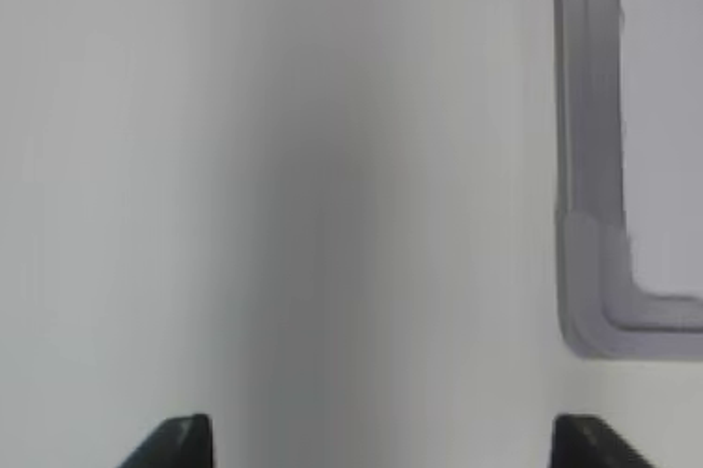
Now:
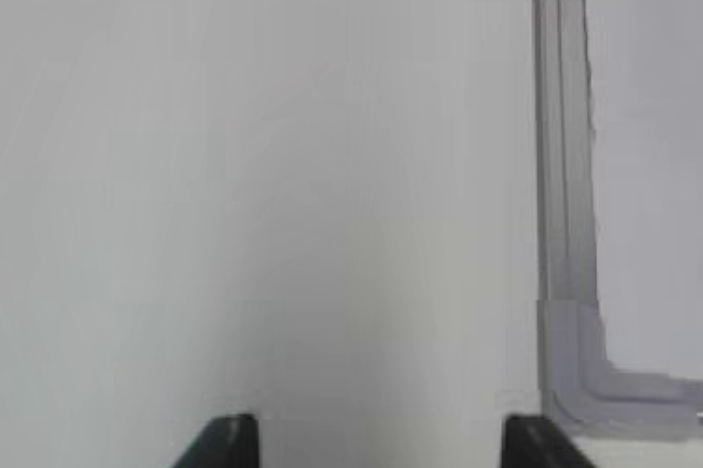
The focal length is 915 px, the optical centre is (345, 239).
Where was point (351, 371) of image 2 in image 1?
[358, 304]
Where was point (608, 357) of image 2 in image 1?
[634, 278]
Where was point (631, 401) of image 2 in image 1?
[658, 331]
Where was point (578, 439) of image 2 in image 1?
[601, 366]
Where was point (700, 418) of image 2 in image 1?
out of view
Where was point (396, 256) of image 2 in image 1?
[400, 172]
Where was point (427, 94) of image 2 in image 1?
out of view
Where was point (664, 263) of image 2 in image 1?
[699, 170]
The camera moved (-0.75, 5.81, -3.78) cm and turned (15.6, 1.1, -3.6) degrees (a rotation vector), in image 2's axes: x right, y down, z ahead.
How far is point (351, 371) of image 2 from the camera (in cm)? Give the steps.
Same point in image 1: (358, 304)
Lens distortion: small
Without the rotation = (358, 304) rotated by (-15.6, -1.1, 3.6) degrees = (328, 566)
Disparity in y = 566 - 371 = 195 px
Pixels from centre = 566 - 239 = 327 px
Depth = (focal length * move down - pixels from centre * move ahead) / disparity = (915 * 5.81 - 327 * (-3.78)) / 195 = (5316.15 - (-1236.06)) / 195 = 6552.21 / 195 = 33.6 cm
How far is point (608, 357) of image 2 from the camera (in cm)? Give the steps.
Same point in image 1: (634, 278)
Lens distortion: small
Without the rotation = (634, 278) rotated by (-15.6, -1.1, 3.6) degrees = (618, 555)
Disparity in y = 555 - 357 = 198 px
Pixels from centre = 555 - 239 = 316 px
Depth = (focal length * move down - pixels from centre * move ahead) / disparity = (915 * 5.81 - 316 * (-3.78)) / 198 = (5316.15 - (-1194.48)) / 198 = 6510.63 / 198 = 32.9 cm
